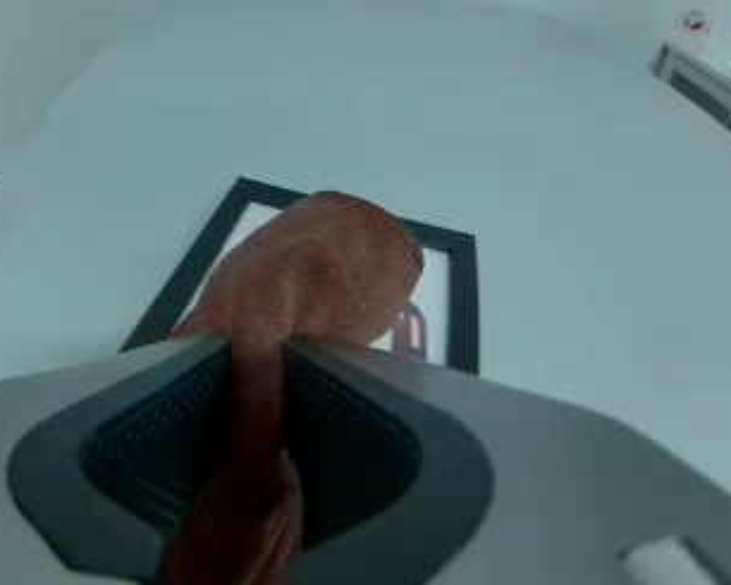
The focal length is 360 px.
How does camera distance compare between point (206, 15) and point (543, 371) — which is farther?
point (206, 15)

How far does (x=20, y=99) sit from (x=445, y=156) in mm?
1136

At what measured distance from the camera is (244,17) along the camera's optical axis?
0.42 meters

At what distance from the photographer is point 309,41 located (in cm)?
38.0

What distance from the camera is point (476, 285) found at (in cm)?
20.5

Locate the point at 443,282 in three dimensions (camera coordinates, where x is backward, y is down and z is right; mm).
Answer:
(-201, -4, 41)

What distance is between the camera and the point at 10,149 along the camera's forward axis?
722mm

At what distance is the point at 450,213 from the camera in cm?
23.9

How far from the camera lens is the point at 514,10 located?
68.6 cm

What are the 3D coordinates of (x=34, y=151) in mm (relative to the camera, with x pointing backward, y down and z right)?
(-193, -93, -259)

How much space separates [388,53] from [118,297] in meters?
0.41

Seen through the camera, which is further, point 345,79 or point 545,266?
point 345,79

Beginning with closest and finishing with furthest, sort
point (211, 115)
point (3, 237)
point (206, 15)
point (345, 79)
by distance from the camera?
1. point (3, 237)
2. point (211, 115)
3. point (345, 79)
4. point (206, 15)

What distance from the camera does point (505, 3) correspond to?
0.71 m

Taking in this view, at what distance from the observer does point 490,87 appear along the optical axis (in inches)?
14.62

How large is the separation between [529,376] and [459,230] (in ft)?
0.31

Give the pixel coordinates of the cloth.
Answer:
[299,266]

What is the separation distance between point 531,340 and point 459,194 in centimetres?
10.7
